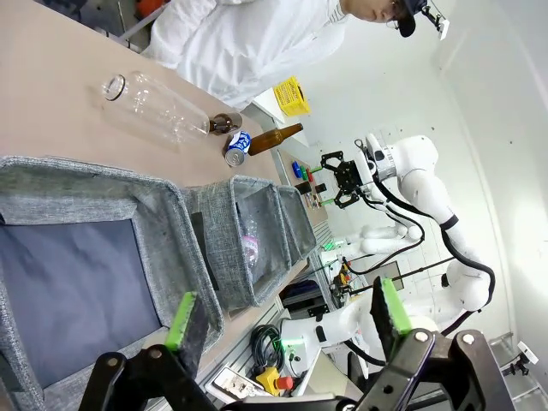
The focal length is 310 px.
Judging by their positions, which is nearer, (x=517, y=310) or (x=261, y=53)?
(x=261, y=53)

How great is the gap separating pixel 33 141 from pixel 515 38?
2.52 meters

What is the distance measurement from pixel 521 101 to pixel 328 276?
6.724 ft

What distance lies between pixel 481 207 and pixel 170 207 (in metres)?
3.60

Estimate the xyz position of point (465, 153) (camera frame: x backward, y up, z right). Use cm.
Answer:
(-303.6, 64.3, 214.4)

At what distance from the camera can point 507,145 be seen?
7.327 ft

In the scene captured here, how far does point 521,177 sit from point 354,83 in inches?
85.06

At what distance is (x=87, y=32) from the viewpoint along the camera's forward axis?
39.6 cm

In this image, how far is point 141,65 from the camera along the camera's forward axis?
0.54m

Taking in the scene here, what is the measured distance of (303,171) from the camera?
2.44 meters

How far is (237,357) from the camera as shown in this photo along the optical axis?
0.76 m

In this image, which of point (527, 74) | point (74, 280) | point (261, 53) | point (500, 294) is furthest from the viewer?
point (500, 294)

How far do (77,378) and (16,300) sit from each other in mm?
98

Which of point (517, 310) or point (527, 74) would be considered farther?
point (517, 310)

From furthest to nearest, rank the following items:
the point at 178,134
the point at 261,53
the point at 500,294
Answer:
1. the point at 500,294
2. the point at 261,53
3. the point at 178,134

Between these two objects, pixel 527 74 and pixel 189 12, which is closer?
pixel 189 12

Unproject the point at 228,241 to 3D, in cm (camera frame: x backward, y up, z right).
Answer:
(-46.7, -4.8, -7.3)

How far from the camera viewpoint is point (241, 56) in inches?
32.28

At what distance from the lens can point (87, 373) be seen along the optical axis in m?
0.25

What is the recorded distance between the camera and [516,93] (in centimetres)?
176.9

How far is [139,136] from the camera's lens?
18.88 inches

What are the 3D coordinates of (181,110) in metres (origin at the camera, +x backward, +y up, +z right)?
(-0.650, 0.225, -0.211)

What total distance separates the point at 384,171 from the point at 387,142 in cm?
288.1
